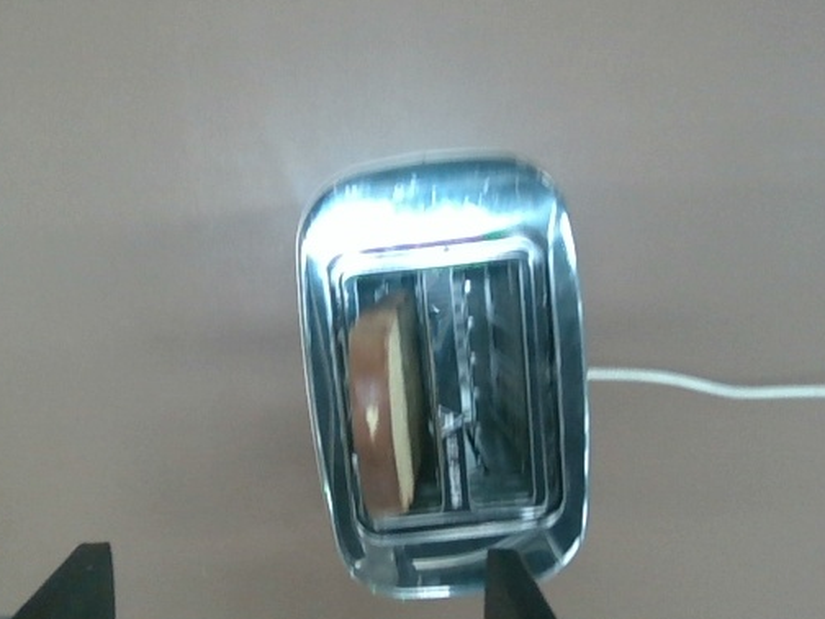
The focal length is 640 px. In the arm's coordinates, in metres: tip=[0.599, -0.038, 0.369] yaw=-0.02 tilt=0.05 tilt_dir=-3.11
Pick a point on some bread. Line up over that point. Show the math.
Bread: at (385, 390)
Spot straight below the gripper: (341, 398)
Offset right in the image ≈ 0.024 m
Offset up in the image ≈ 0.014 m
Image right, in the arm's axes = (cos(yaw), sin(yaw)) = (cos(-0.02), sin(-0.02)) = (1.000, -0.020)
Image up, in the arm's axes = (-sin(yaw), cos(yaw)) = (0.020, 1.000)
Move = offset right × image right + offset up × image up = 0.024 × (1.000, -0.020) + 0.014 × (0.020, 1.000) = (0.024, 0.014) m
Target = tip + move = (0.599, -0.038) + (0.024, 0.014) = (0.623, -0.024) m
Distance to move = √(0.024² + 0.014²) = 0.028 m
Already lined up (within 0.02 m)? 0.028 ≥ 0.02, so no
